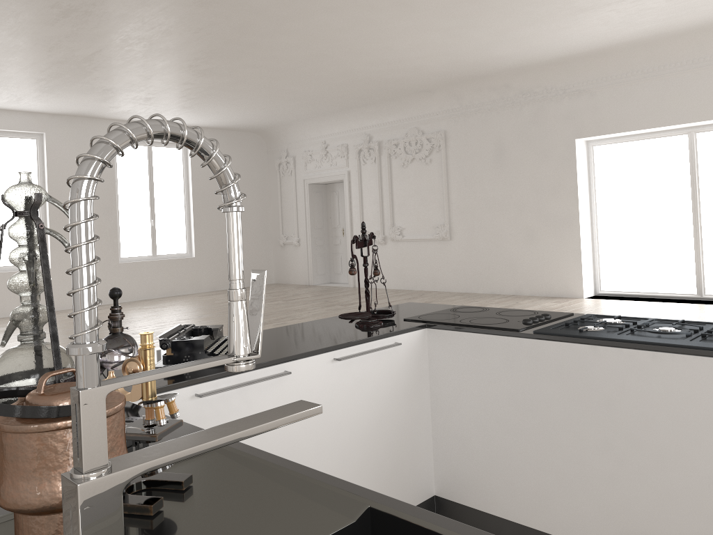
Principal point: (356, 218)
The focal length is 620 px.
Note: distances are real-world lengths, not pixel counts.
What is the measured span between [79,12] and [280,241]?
30.2 ft

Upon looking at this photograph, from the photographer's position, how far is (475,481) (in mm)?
2663

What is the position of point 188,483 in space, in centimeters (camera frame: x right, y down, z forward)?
(-31, 49, 113)

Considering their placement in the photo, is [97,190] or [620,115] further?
[97,190]

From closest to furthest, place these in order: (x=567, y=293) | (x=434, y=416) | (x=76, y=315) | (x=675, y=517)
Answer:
(x=76, y=315)
(x=675, y=517)
(x=434, y=416)
(x=567, y=293)

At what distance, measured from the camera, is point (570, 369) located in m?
2.35

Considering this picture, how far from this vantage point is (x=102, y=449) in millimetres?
524

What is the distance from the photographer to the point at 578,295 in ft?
33.0

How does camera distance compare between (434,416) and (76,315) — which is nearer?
(76,315)

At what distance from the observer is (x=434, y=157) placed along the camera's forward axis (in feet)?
39.5

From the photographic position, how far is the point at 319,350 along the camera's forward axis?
236 centimetres

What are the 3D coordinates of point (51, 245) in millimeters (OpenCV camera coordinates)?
(-5897, 527, 11888)

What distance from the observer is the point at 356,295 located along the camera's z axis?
12101 millimetres

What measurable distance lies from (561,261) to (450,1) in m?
5.17

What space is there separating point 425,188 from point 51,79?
683cm

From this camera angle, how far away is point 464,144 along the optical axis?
37.9 feet

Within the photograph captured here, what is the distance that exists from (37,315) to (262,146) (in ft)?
46.6

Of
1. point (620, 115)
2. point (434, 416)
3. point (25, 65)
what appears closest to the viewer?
point (434, 416)

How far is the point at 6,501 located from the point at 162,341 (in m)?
1.38

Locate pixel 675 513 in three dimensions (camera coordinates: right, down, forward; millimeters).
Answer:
(1086, 1007, 2098)

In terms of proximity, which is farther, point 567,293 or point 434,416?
point 567,293

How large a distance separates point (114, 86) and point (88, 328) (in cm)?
1048

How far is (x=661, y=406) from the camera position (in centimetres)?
212
